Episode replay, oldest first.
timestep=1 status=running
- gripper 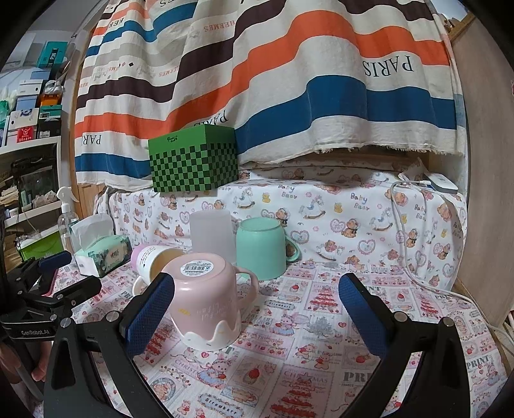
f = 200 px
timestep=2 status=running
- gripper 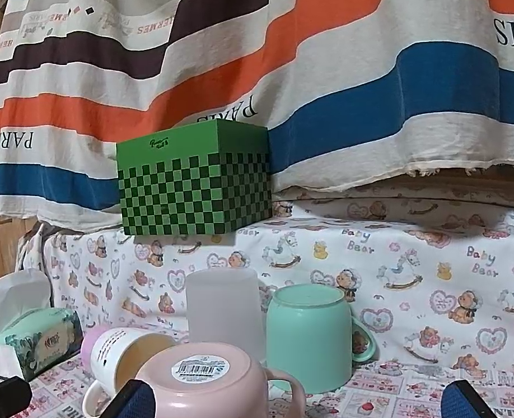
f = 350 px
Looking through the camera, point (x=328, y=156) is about 15.3 inches away.
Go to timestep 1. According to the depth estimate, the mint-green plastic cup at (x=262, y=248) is 12.3 inches from the camera.
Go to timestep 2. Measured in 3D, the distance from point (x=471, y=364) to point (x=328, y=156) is 11.3 inches.
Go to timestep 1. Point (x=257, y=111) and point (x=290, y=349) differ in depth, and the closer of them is point (x=290, y=349).
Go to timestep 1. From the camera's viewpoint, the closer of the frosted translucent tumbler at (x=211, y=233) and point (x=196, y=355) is point (x=196, y=355).
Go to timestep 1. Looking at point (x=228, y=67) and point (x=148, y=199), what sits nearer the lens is point (x=228, y=67).
